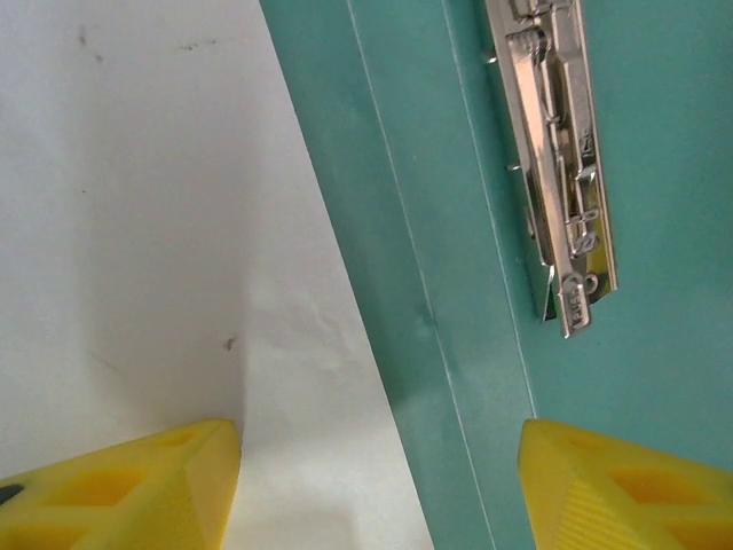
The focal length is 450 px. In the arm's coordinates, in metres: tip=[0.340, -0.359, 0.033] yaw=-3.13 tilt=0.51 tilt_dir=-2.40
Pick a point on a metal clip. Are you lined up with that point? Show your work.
Metal clip: pixel (562, 160)
Where the gripper would land: (358, 421)
Gap right in the picture: about 0.050 m
Gap up in the picture: about 0.059 m
Picture right, in the arm's axes = (cos(yaw), sin(yaw)) = (cos(-3.13), sin(-3.13)) = (-1.000, -0.012)
Picture up, in the arm's axes = (-sin(yaw), cos(yaw)) = (0.012, -1.000)
Move = gap right * picture right + gap up * picture up = 0.050 * (-1.000, -0.012) + 0.059 * (0.012, -1.000) = (-0.049, -0.060) m
New position = tip + move = (0.340, -0.359) + (-0.049, -0.060) = (0.291, -0.419) m
Distance to move = sqrt((-0.049)^2 + (-0.060)^2) = 0.077 m
Lined up (within 0.02 m)? 0.077 >= 0.02, so no
